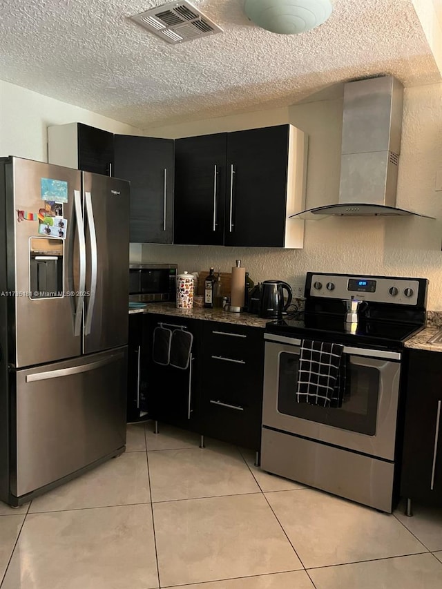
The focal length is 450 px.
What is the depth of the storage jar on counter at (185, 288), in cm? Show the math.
Edge pixels: (185, 271), (185, 309)
Actual size ~ 26.9 cm
Size in the image = 309 - 271 = 38 px
Distance = focal length * actual size / size in the image = 450 * 26.9 / 38 = 318.6 cm
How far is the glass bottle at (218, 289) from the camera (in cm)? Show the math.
Edge pixels: (217, 271), (217, 307)
Actual size ~ 27.0 cm
Size in the image = 307 - 271 = 36 px
Distance = focal length * actual size / size in the image = 450 * 27.0 / 36 = 337.5 cm
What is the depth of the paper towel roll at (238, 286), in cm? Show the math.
Edge pixels: (239, 259), (236, 312)
Actual size ~ 35.4 cm
Size in the image = sqrt((239 - 236)**2 + (312 - 259)**2) = 53 px
Distance = focal length * actual size / size in the image = 450 * 35.4 / 53 = 300.6 cm
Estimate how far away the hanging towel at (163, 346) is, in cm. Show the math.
Edge pixels: (163, 326), (160, 365)
Actual size ~ 26.1 cm
Size in the image = sqrt((163 - 160)**2 + (365 - 326)**2) = 39 px
Distance = focal length * actual size / size in the image = 450 * 26.1 / 39 = 301.2 cm
